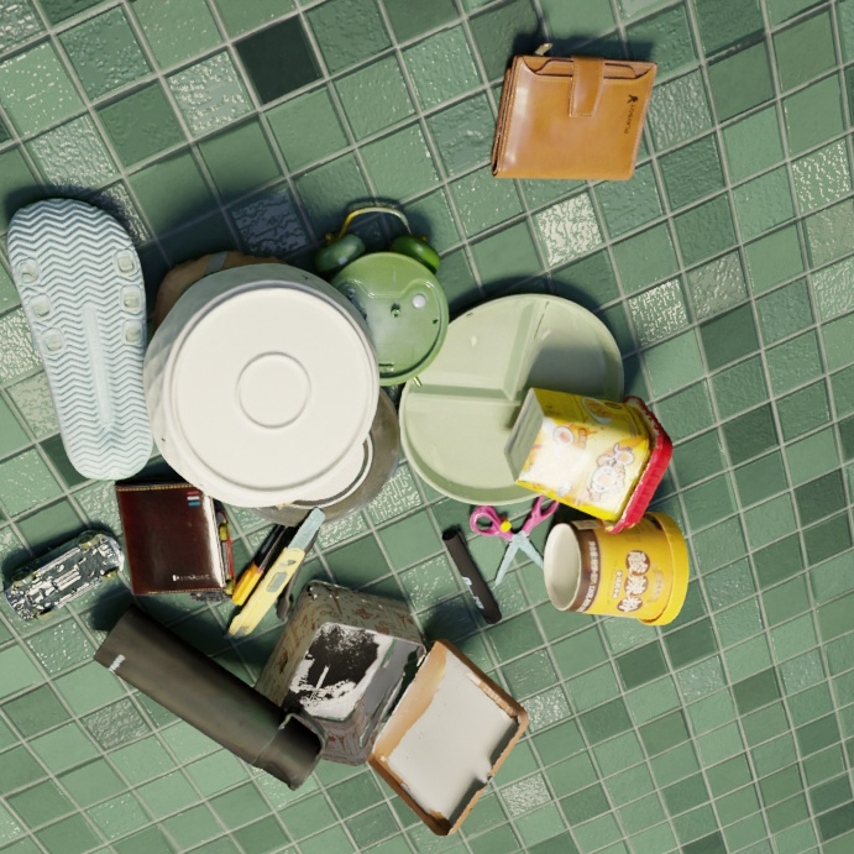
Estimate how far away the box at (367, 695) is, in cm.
120.2
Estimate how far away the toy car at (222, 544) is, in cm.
112.6
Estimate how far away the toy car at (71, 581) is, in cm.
110.7
